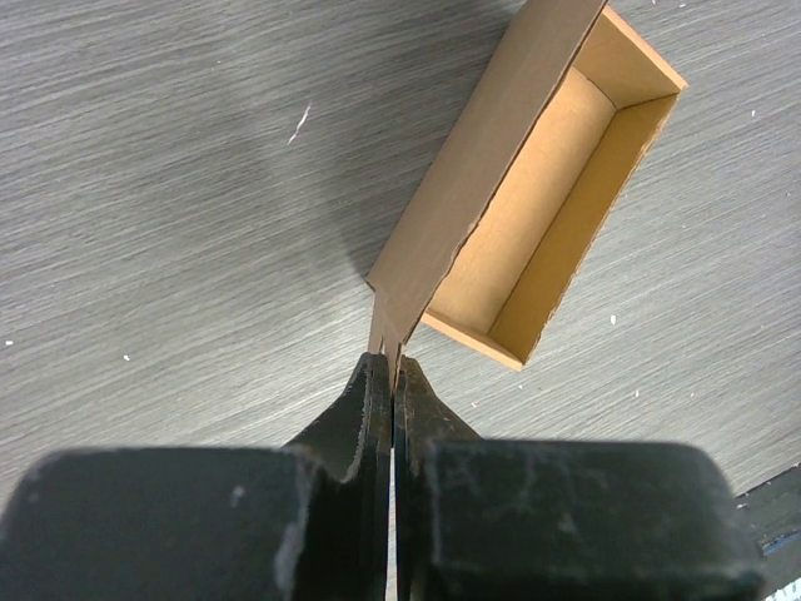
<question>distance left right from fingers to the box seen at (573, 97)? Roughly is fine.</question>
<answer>right by 11 centimeters</answer>
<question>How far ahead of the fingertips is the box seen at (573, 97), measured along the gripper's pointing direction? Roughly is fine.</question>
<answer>20 centimeters</answer>
